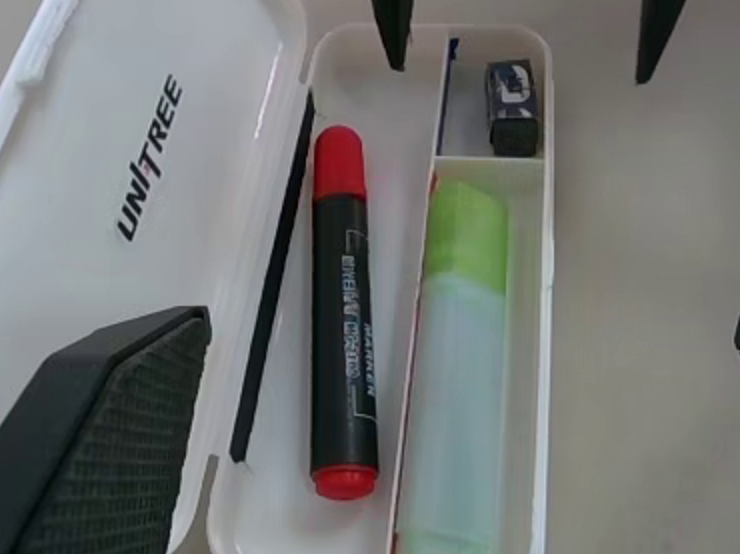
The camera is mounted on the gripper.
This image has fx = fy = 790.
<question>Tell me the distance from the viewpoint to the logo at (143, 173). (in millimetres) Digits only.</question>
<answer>205</answer>
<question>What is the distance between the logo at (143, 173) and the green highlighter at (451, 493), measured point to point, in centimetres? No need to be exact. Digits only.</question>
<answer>12</answer>
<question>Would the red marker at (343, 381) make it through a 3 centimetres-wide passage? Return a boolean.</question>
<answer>True</answer>
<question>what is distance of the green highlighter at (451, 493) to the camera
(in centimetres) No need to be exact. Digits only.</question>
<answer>21</answer>
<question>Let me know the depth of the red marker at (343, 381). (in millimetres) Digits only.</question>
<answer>218</answer>
